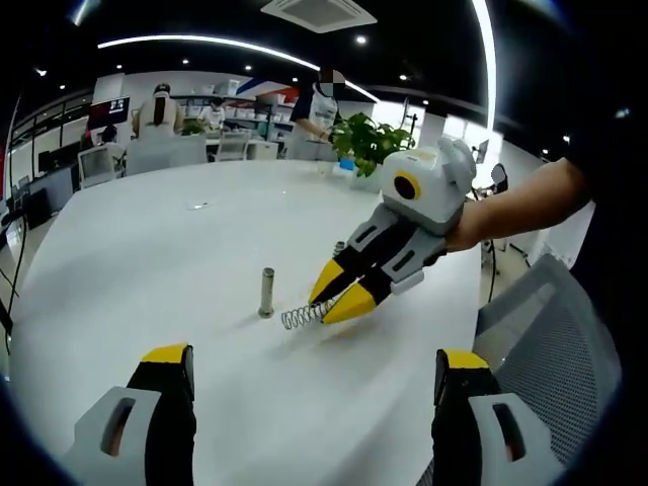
Need depth of pixel (477, 127) from the camera. Round it. Tell me briefly.

About 3.4 m from the camera.

Need depth of pixel (465, 129) from the camera. Round it. Tell me briefly.

About 3.6 m from the camera.

Need depth of pixel (196, 130) from the camera. Round it. Tell me briefly.

About 2.5 m from the camera.

Need depth of pixel (143, 203) from the camera. Round it. Tell me briefly.

About 0.4 m from the camera.

Need depth of pixel (298, 84) from the camera. Round it. Tell me briefly.

About 4.3 m from the camera.

